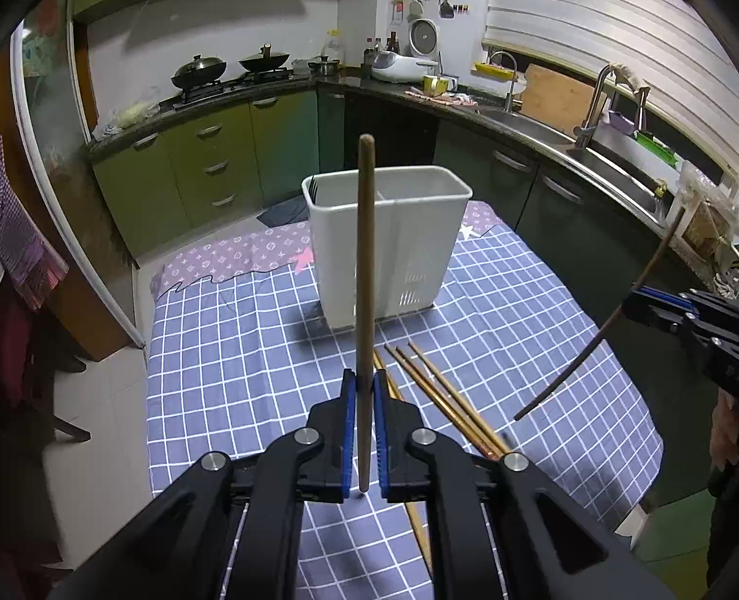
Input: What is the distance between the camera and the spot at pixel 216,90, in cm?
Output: 115.6
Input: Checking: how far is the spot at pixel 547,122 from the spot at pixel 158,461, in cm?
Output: 152.2
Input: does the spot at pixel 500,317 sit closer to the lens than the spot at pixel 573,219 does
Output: Yep.
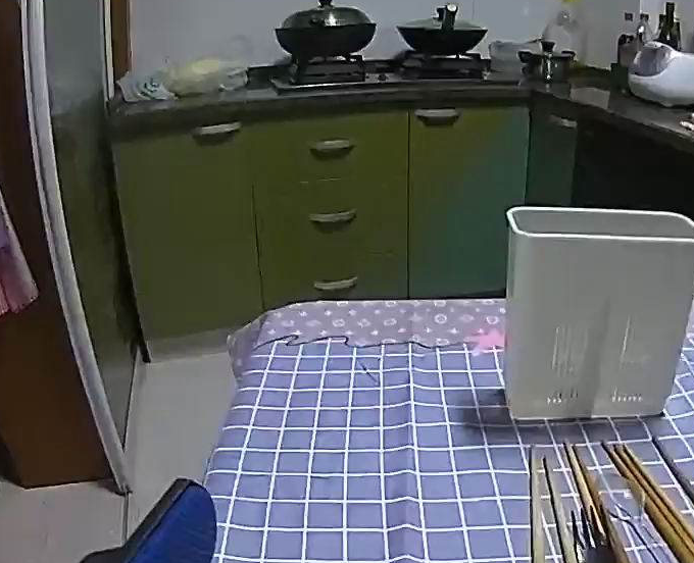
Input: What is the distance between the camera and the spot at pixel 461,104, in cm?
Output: 182.8
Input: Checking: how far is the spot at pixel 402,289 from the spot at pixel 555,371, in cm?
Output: 160.6
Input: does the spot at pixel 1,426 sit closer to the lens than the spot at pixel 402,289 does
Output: Yep.
